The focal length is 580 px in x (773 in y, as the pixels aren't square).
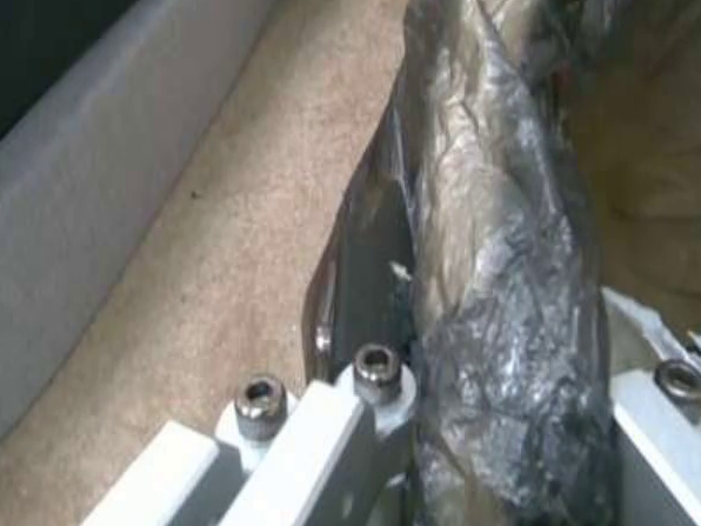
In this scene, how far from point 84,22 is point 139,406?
0.289m

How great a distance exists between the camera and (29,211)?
20.51 inches

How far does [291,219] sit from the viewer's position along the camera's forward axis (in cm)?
70.8

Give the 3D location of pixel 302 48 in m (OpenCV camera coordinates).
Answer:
(-0.073, -0.246, 0.870)

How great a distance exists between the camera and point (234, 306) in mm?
650

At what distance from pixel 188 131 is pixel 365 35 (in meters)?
0.305

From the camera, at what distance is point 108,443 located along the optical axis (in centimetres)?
57.8

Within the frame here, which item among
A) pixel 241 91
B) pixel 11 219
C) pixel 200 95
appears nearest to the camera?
pixel 11 219

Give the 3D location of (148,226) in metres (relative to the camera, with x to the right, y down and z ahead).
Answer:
(-0.248, -0.033, 0.702)

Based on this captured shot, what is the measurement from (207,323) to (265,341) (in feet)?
0.227

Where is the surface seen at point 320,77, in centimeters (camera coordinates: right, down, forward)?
(-4.4, -20.5, 83.6)

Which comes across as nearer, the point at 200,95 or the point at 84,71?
the point at 84,71

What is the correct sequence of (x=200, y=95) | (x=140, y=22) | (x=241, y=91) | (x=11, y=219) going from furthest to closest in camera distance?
(x=241, y=91) → (x=200, y=95) → (x=140, y=22) → (x=11, y=219)

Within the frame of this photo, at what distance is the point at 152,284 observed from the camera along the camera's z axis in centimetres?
66.9

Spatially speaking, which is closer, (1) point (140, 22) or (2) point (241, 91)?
(1) point (140, 22)

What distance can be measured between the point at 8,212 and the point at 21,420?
18.6 centimetres

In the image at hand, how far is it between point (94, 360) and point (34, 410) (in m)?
0.067

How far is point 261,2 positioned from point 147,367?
18.03 inches

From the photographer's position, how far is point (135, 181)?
65.2 cm

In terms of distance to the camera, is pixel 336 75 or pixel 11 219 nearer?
pixel 11 219

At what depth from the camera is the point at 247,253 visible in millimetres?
685

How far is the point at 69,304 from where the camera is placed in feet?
1.983

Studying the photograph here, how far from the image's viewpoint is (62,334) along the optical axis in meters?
0.611
